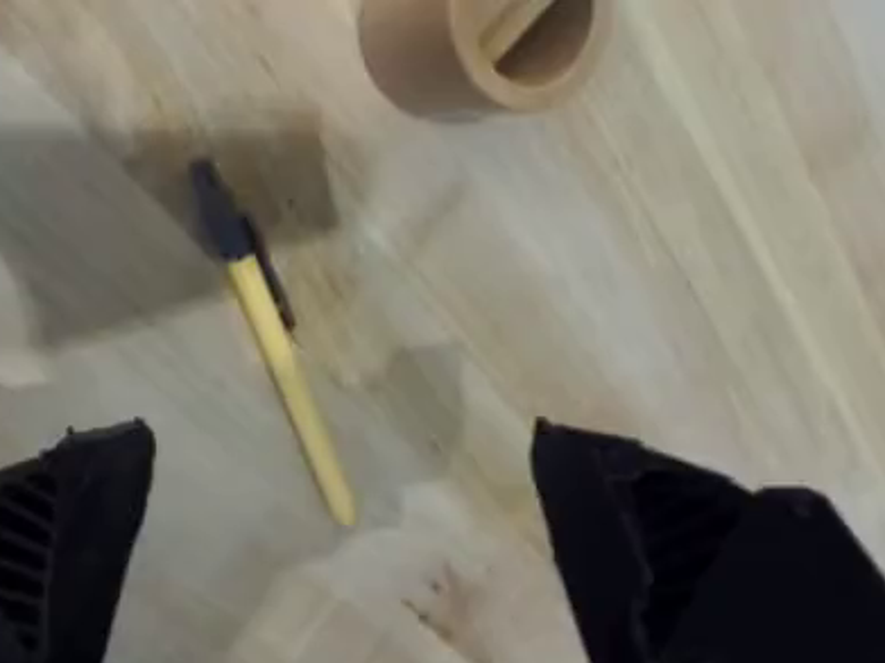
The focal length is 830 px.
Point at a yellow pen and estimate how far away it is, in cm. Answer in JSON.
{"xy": [225, 222], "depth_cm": 26.9}
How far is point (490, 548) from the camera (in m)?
0.361
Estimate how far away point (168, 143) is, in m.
0.262
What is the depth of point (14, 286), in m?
0.253
